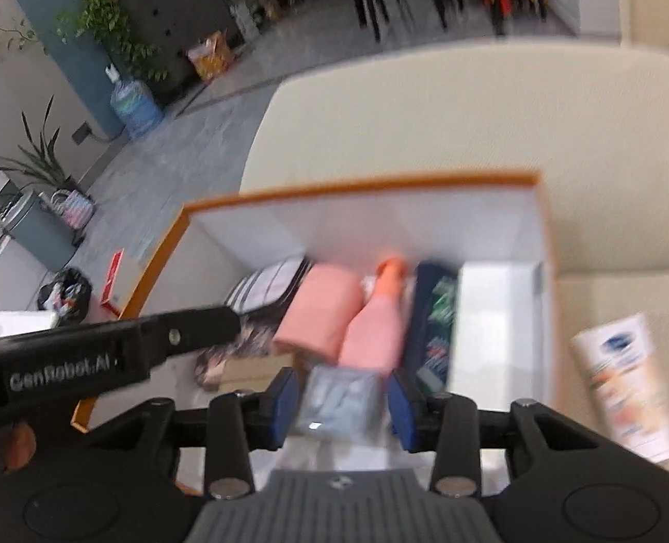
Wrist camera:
Find the distance between the surface at <445, 242> and the camera. [centimetres] Use a full sentence. Answer: Looking through the camera, the surface at <445, 242> is about 27.2 cm away.
Depth-wise, which is further back, the surface at <633, 159> or the surface at <158, 134>? Use a full sentence. Answer: In terms of distance to the camera, between the surface at <633, 159> and the surface at <158, 134> the larger belongs to the surface at <158, 134>.
How far into the scene is the surface at <220, 62>, counting from the camera, in centimetres? Use a full sentence. Answer: Seen from the camera, the surface at <220, 62> lies at a depth of 254.0 cm.
Does the surface at <371, 368> or the surface at <341, 92> sit farther from the camera? Use a full sentence. Answer: Between the surface at <371, 368> and the surface at <341, 92>, the more distant from the lens is the surface at <341, 92>.
Distance of the surface at <201, 123> from the lens, in centimetres? Use a full sentence. Answer: The depth of the surface at <201, 123> is 198.2 cm.
In the actual world, the surface at <158, 134> is how far from the surface at <341, 92>, in centimetres? Use a full sentence. Answer: Between the surface at <158, 134> and the surface at <341, 92>, the distance is 221.9 cm.
